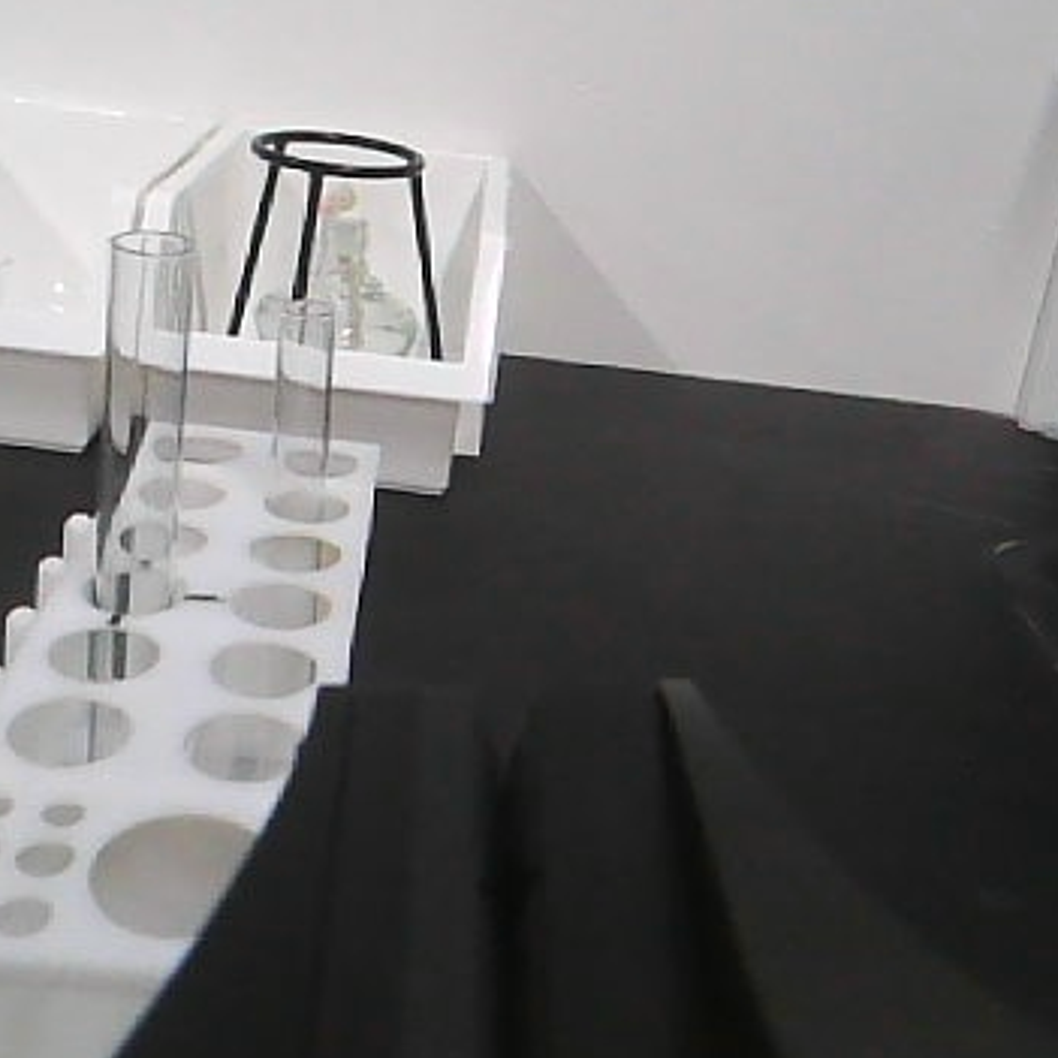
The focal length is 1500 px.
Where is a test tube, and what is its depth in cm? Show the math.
Pixel: (152, 263)
Edges: (132, 614), (152, 234)
Apparent size = sqrt((152 - 132)**2 + (614 - 234)**2) = 381 px
Physical size ~ 8.5 cm
Distance from the camera = focal length * physical size / apparent size = 1500 * 8.5 / 381 = 33.5 cm
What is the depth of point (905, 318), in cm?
84.3
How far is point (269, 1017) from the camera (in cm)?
7.5
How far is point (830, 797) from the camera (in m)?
0.472
